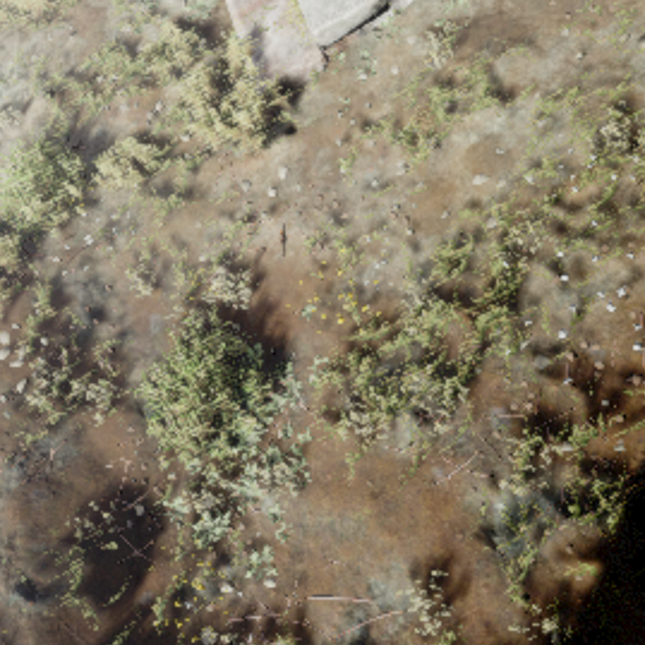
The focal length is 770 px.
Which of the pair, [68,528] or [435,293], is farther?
[68,528]

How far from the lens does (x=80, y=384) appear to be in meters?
7.27

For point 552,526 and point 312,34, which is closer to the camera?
point 552,526

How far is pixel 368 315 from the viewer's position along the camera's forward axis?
20.7ft

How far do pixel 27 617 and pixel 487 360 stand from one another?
13.7 ft

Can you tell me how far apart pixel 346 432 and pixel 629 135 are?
9.83 ft

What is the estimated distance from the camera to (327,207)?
681 centimetres

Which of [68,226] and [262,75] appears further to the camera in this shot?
[68,226]

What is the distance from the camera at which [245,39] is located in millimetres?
7360

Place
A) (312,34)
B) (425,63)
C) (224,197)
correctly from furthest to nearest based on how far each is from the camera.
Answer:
(224,197) → (312,34) → (425,63)

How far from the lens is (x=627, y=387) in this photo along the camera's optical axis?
4954 mm

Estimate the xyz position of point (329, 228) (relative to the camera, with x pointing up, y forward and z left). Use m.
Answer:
(0.84, 6.79, -0.07)

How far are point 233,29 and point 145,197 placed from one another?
1994 millimetres

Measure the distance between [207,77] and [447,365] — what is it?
3.87 metres

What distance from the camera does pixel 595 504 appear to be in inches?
190

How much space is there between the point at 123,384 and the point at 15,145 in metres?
3.28

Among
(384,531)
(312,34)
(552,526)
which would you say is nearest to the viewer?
(552,526)

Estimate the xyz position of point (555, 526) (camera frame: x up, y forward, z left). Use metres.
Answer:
(-1.26, 4.75, -1.45)

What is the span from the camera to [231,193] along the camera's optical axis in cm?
742

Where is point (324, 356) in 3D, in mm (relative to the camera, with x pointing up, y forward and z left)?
(-273, 6400, -30)

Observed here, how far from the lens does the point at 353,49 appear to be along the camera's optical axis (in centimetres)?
709

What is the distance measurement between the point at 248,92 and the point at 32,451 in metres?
3.85

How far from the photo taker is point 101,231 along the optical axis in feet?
25.3
